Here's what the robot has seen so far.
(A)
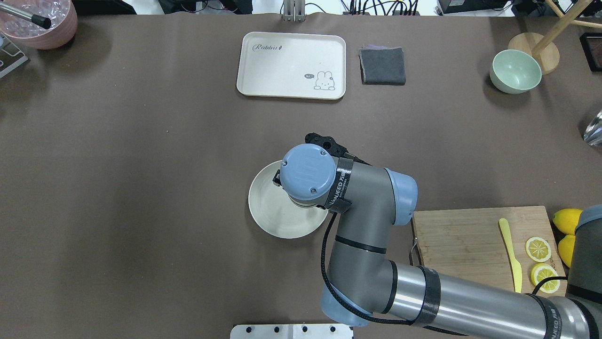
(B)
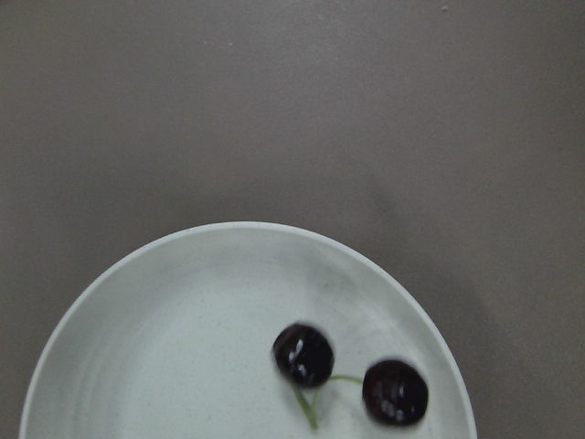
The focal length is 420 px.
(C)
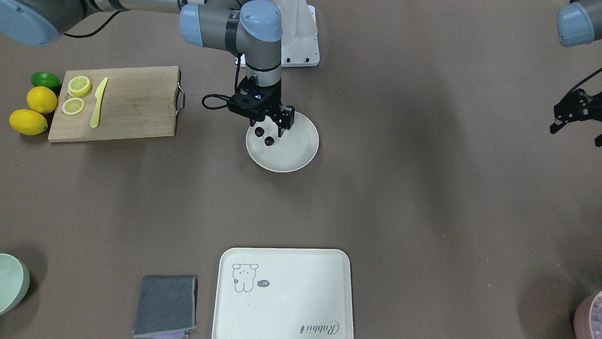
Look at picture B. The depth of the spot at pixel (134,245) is 224mm.
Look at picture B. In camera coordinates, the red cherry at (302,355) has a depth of 194mm.
